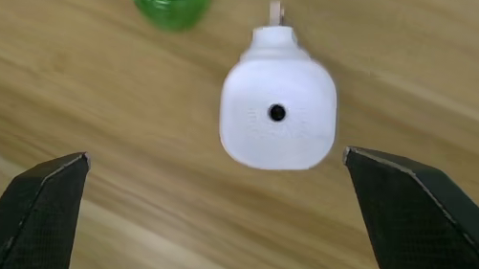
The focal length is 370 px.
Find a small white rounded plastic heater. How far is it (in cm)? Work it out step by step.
Location: (278, 99)
Edges: (224, 86), (334, 86)
Span in pixels = 334 − 224 = 110 px
Real span ≈ 4.9 cm
Depth = focal length × real span ÷ span in pixels = 370 × 4.9 ÷ 110 = 16.5 cm
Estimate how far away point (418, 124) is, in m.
0.20
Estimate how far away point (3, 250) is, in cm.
5.9
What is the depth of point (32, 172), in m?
0.08
